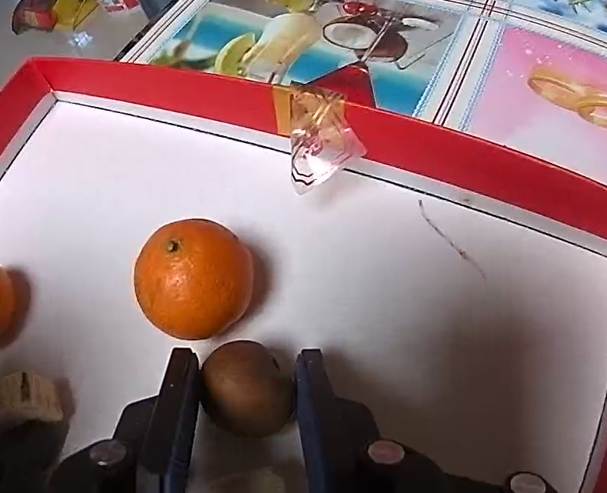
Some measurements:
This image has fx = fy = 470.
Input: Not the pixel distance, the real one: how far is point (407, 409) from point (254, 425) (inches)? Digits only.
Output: 1.7
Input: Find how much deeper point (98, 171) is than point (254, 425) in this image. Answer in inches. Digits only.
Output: 2.5
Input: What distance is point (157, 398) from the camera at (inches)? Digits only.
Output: 3.7
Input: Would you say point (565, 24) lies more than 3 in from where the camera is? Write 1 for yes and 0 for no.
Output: 1
